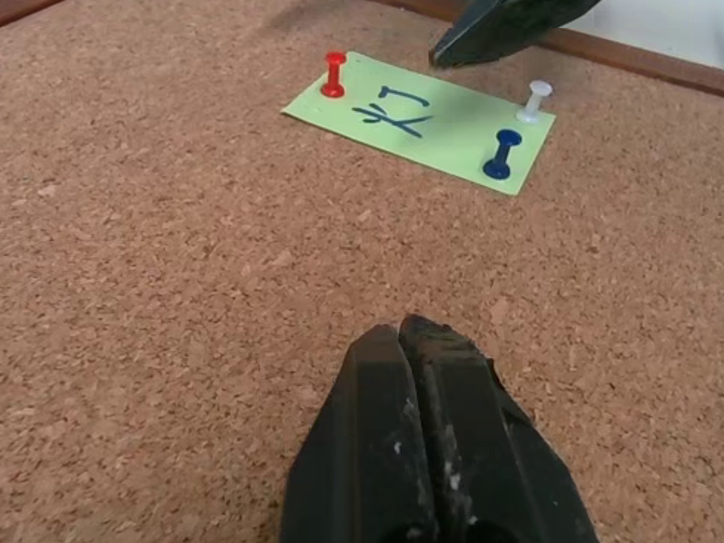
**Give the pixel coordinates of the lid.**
lid not found

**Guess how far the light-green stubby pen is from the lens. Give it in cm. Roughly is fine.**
light-green stubby pen not visible

**Estimate the distance between the camera and point [281, 373]. Give it in cm. Roughly is fine.**
11 cm

**Give a pixel on the white pin, and its distance along the optical axis in cm.**
[535, 98], 18 cm

